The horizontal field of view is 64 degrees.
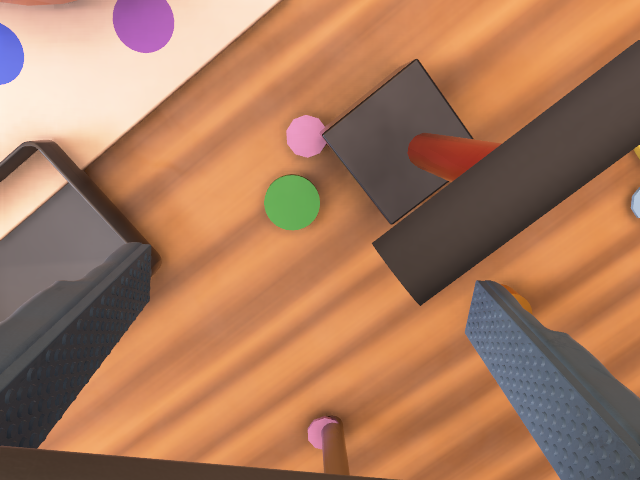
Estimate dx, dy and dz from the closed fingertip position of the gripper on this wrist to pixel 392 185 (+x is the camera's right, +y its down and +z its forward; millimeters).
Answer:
(53, -58, 146)

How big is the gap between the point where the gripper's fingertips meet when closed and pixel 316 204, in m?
0.20

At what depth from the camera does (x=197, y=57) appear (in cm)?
37.8

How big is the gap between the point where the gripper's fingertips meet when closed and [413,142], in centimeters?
11.6

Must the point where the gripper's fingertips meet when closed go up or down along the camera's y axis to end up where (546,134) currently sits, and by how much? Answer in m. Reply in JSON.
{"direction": "up", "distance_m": 0.051}

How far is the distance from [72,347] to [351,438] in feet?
1.24

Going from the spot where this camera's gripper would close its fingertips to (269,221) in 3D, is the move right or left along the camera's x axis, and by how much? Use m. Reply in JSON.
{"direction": "left", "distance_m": 0.038}

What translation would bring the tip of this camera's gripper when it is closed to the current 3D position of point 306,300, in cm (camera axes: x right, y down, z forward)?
(-0.9, 3.1, 22.6)

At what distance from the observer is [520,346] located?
161 mm

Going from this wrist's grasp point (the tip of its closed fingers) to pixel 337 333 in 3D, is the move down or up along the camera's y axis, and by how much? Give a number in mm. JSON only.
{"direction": "down", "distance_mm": 60}

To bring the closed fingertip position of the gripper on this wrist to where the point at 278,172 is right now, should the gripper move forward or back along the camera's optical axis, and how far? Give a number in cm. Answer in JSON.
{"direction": "forward", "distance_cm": 20.0}

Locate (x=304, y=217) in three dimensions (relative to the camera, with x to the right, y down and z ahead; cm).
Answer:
(-1.2, -1.8, 40.9)

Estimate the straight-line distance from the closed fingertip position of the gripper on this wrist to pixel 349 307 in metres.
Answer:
0.23

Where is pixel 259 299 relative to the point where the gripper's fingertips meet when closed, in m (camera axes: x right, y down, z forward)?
(-0.048, 0.030, 0.224)

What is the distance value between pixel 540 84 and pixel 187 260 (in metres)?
0.31

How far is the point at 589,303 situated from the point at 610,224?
7.0 cm

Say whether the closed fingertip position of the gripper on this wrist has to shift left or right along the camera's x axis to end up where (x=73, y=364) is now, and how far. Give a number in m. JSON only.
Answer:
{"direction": "left", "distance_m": 0.062}

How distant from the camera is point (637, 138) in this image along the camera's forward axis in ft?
0.49

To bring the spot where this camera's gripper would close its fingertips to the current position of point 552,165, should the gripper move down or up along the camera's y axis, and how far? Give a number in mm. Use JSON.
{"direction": "up", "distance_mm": 42}

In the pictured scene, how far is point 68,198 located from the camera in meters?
0.40
